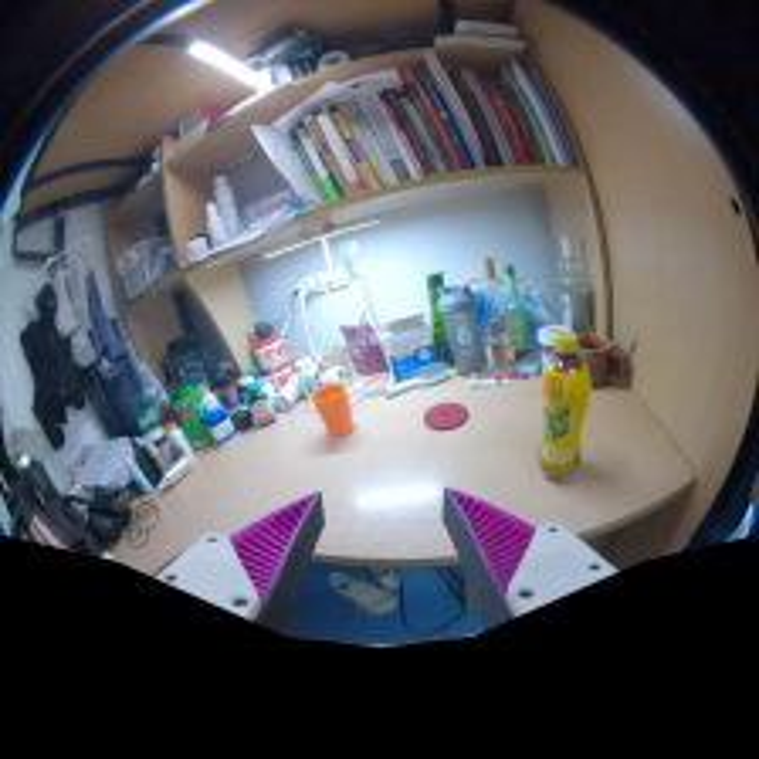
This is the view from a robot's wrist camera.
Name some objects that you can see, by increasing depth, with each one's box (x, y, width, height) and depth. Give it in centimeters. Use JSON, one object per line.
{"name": "yellow beverage bottle", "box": [539, 332, 51, 149], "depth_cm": 30.3}
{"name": "book", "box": [329, 108, 51, 82], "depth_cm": 45.7}
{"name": "book", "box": [339, 102, 61, 84], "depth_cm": 46.1}
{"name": "book", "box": [295, 129, 44, 71], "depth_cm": 48.6}
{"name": "book", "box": [302, 115, 50, 82], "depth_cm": 48.7}
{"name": "brown mug", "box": [579, 335, 51, 55], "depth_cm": 49.9}
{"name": "book", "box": [315, 108, 51, 85], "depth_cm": 50.3}
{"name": "clear glass bottle", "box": [559, 237, 37, 98], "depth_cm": 56.3}
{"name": "red round coaster", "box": [424, 403, 44, 27], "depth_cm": 59.8}
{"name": "orange plastic cup", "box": [312, 383, 40, 54], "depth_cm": 59.9}
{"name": "gray shaker bottle", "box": [437, 285, 44, 91], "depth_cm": 64.8}
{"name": "green glass bottle", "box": [505, 264, 24, 95], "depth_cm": 67.4}
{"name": "green glass bottle", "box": [427, 274, 27, 92], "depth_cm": 71.9}
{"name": "white shoe", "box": [329, 573, 67, 44], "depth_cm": 90.0}

